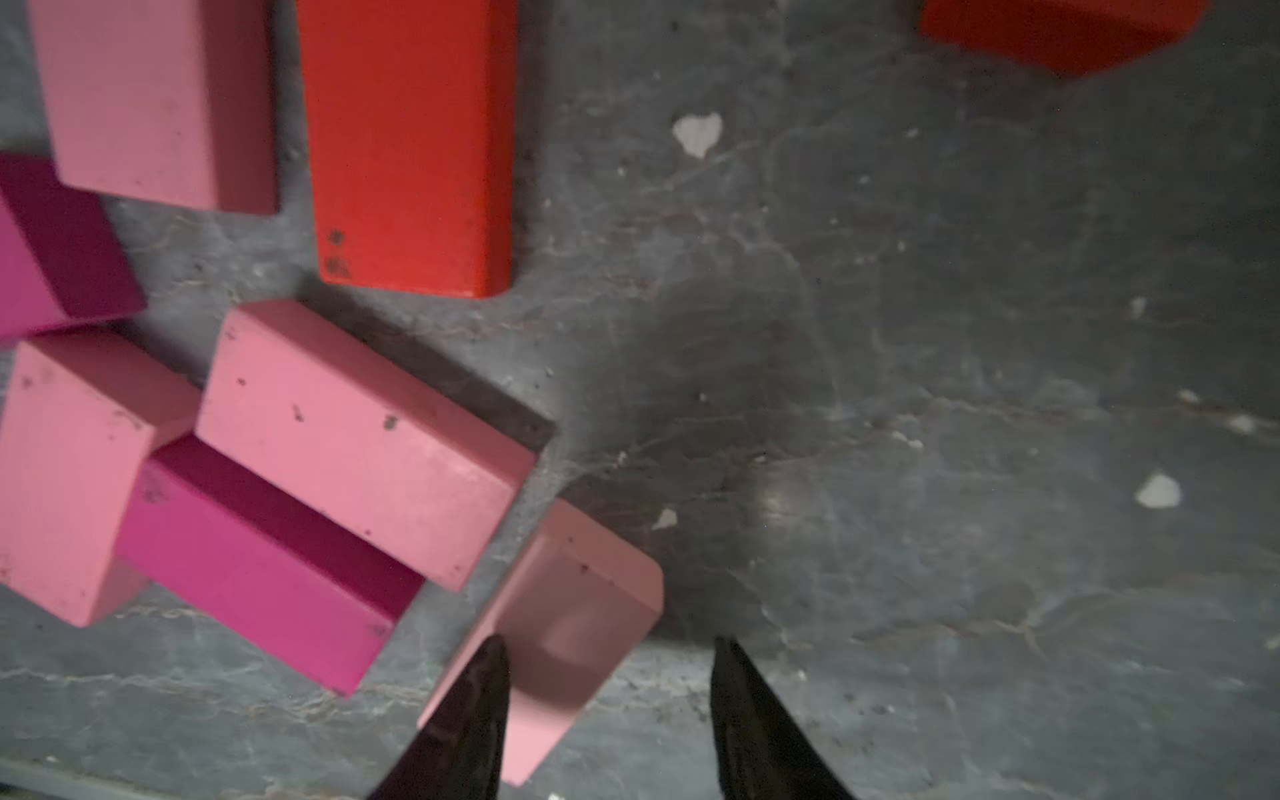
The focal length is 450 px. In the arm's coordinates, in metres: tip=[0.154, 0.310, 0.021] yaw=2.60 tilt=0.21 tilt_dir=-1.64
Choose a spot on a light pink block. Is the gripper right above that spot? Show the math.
Light pink block: pixel (582, 609)
Where the gripper would land: (620, 647)
Offset right in the picture ≈ -0.007 m
Offset up in the picture ≈ 0.008 m
Picture right, in the arm's axes = (cos(yaw), sin(yaw)) = (cos(2.60), sin(2.60)) = (-0.857, 0.516)
Picture up, in the arm's axes = (-sin(yaw), cos(yaw)) = (-0.516, -0.857)
Move = offset right × picture right + offset up × picture up = -0.007 × (-0.857, 0.516) + 0.008 × (-0.516, -0.857) = (0.002, -0.010) m
Target = tip + move = (0.154, 0.310) + (0.002, -0.010) = (0.156, 0.300) m
Length of the move = √(0.002² + (-0.010)²) = 0.010 m
Lined up (within 0.02 m)? 0.010 < 0.02, so yes
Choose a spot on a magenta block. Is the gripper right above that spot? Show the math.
Magenta block: pixel (264, 567)
Where the gripper would land: (620, 647)
Offset right in the picture ≈ -0.080 m
Offset up in the picture ≈ 0.014 m
Picture right, in the arm's axes = (cos(yaw), sin(yaw)) = (cos(2.60), sin(2.60)) = (-0.857, 0.516)
Picture up, in the arm's axes = (-sin(yaw), cos(yaw)) = (-0.516, -0.857)
Move = offset right × picture right + offset up × picture up = -0.080 × (-0.857, 0.516) + 0.014 × (-0.516, -0.857) = (0.061, -0.053) m
Target = tip + move = (0.154, 0.310) + (0.061, -0.053) = (0.215, 0.257) m
Length of the move = √(0.061² + (-0.053)²) = 0.081 m
Lined up (within 0.02 m)? 0.081 ≥ 0.02, so no
